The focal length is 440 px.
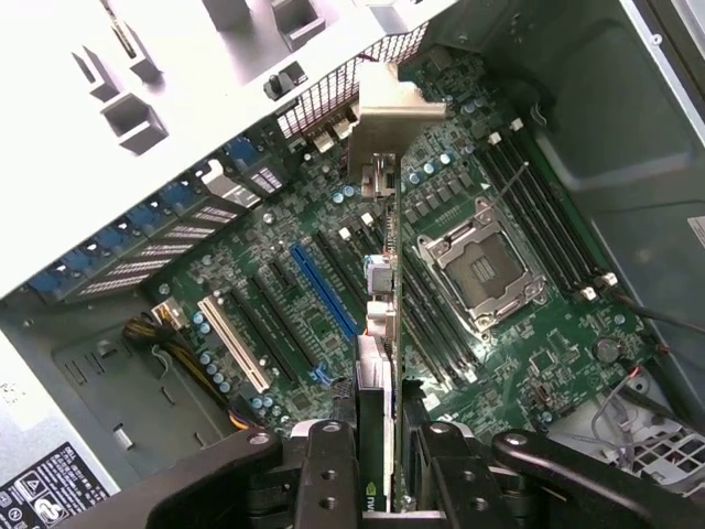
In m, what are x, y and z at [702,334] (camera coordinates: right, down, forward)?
(0.228, 0.042, 0.278)

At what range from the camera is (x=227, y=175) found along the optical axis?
235 mm

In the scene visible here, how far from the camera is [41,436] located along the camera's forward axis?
0.662 ft

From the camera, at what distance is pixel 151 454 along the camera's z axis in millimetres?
241

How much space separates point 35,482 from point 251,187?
190 mm

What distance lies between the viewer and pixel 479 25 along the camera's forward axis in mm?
257

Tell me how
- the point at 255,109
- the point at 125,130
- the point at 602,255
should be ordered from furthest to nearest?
the point at 602,255
the point at 125,130
the point at 255,109

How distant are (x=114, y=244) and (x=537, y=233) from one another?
301 mm

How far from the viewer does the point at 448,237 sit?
345 mm

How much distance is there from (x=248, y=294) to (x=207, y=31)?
0.707 ft

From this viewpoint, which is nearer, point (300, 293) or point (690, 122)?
point (690, 122)

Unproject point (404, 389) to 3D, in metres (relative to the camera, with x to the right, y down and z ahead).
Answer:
(0.019, 0.042, 0.152)

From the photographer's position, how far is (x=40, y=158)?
34.9 centimetres

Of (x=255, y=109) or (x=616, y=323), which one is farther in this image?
(x=616, y=323)

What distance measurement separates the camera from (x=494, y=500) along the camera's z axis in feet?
0.275

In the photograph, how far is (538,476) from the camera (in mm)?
101

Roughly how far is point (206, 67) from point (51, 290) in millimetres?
215
